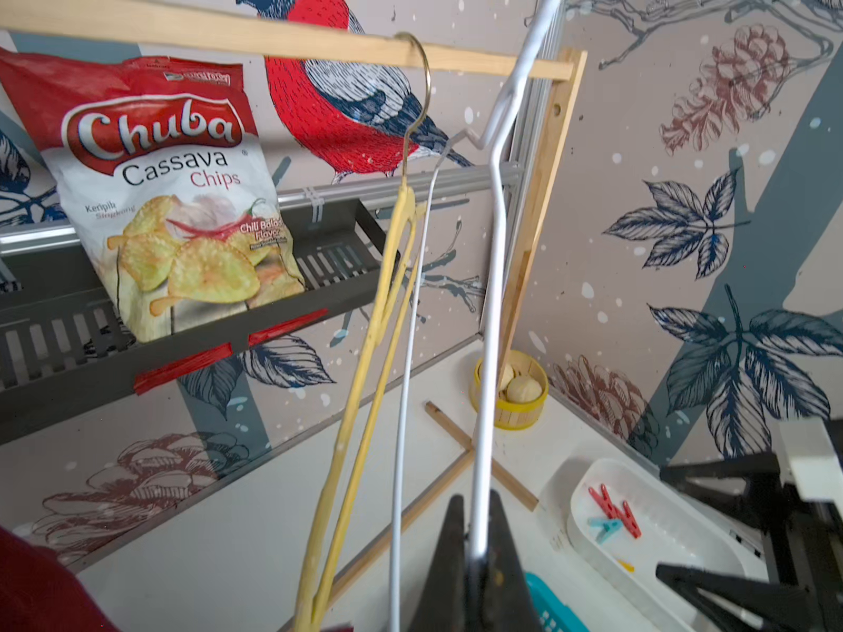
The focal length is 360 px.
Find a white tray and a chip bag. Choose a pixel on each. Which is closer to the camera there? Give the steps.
White tray: at (680, 538), depth ≈ 58.9 cm
Chip bag: at (143, 132), depth ≈ 32.5 cm
Comparison: 32.5 < 58.9
Closer: chip bag
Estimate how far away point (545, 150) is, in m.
0.368
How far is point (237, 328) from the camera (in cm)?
34.6
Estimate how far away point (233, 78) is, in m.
0.383
